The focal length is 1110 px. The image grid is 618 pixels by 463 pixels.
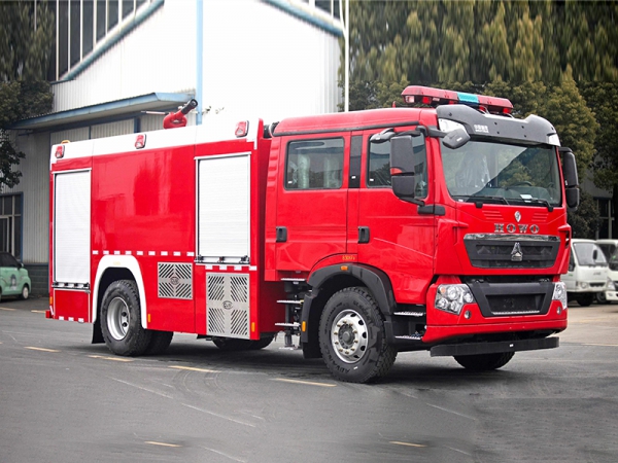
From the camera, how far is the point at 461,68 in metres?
29.7

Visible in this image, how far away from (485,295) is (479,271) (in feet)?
0.89

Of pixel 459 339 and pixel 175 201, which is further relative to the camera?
pixel 175 201

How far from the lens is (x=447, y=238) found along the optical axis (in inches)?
447

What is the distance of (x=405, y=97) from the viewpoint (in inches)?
481

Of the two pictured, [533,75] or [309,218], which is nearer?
[309,218]

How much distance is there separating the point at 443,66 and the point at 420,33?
1.07m

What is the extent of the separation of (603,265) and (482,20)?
7957mm

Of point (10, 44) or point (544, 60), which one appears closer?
point (544, 60)

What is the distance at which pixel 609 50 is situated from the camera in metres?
30.6

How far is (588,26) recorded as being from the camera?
29750 mm

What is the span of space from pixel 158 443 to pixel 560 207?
604 centimetres

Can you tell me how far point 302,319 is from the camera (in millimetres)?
12516

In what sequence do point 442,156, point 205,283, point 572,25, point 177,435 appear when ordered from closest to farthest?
point 177,435 < point 442,156 < point 205,283 < point 572,25

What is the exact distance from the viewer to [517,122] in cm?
1245

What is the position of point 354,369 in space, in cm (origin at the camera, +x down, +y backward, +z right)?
(150, -1198, 50)

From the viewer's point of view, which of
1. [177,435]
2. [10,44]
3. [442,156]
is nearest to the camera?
[177,435]

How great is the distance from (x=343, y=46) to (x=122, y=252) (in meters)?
18.4

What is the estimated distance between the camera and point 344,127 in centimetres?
1227

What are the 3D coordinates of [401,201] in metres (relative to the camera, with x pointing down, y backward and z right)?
(-0.32, -11.65, 0.97)

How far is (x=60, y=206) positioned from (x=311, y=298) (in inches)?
226

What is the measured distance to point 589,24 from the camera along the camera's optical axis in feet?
98.0

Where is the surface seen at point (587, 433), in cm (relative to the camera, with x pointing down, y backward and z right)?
(165, -899, 227)
